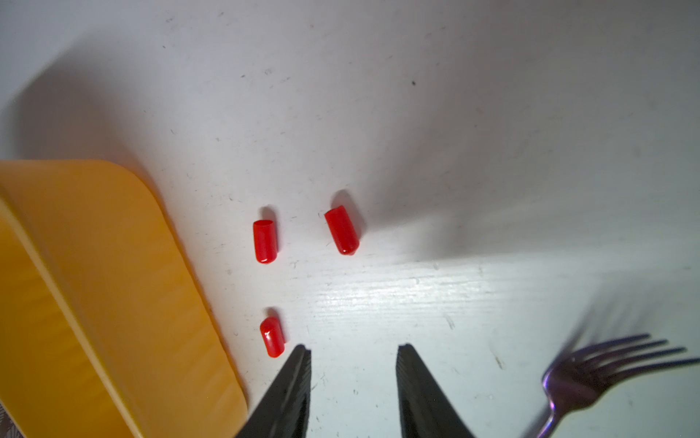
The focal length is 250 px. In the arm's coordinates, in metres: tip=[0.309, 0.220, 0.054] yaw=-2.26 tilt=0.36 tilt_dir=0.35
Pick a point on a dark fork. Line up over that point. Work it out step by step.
Dark fork: pixel (579, 377)
Where the gripper would land: (376, 292)
Error right in the image ~ 0.098 m
Error up in the image ~ -0.023 m
Image right, in the arm's axes = (cos(yaw), sin(yaw)) = (cos(-2.26), sin(-2.26)) = (-0.636, -0.772)
Image up, in the arm's axes = (-sin(yaw), cos(yaw)) = (0.772, -0.636)
Move = error right * image right + error up * image up = 0.098 * (-0.636, -0.772) + (-0.023) * (0.772, -0.636) = (-0.080, -0.061) m
Goal = tip + move = (0.309, 0.220) + (-0.080, -0.061) = (0.229, 0.159) m
Distance to move = sqrt((-0.080)**2 + (-0.061)**2) = 0.101 m
Already lined up (within 0.02 m)? 0.101 >= 0.02, so no
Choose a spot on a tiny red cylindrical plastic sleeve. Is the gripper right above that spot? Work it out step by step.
Tiny red cylindrical plastic sleeve: pixel (339, 221)
Where the gripper would land: (376, 292)
Error right in the image ~ -0.020 m
Error up in the image ~ 0.038 m
Image right, in the arm's axes = (cos(yaw), sin(yaw)) = (cos(-2.26), sin(-2.26)) = (-0.636, -0.772)
Image up, in the arm's axes = (-sin(yaw), cos(yaw)) = (0.772, -0.636)
Move = error right * image right + error up * image up = -0.020 * (-0.636, -0.772) + 0.038 * (0.772, -0.636) = (0.042, -0.009) m
Goal = tip + move = (0.309, 0.220) + (0.042, -0.009) = (0.351, 0.211) m
Distance to move = sqrt(0.042**2 + (-0.009)**2) = 0.043 m
Lined up (within 0.02 m)? 0.043 >= 0.02, so no
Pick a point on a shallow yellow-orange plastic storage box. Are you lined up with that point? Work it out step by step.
Shallow yellow-orange plastic storage box: pixel (115, 364)
Where the gripper would land: (376, 292)
Error right in the image ~ -0.112 m
Error up in the image ~ -0.021 m
Image right, in the arm's axes = (cos(yaw), sin(yaw)) = (cos(-2.26), sin(-2.26)) = (-0.636, -0.772)
Image up, in the arm's axes = (-sin(yaw), cos(yaw)) = (0.772, -0.636)
Move = error right * image right + error up * image up = -0.112 * (-0.636, -0.772) + (-0.021) * (0.772, -0.636) = (0.055, 0.100) m
Goal = tip + move = (0.309, 0.220) + (0.055, 0.100) = (0.364, 0.320) m
Distance to move = sqrt(0.055**2 + 0.100**2) = 0.114 m
Lined up (within 0.02 m)? 0.114 >= 0.02, so no
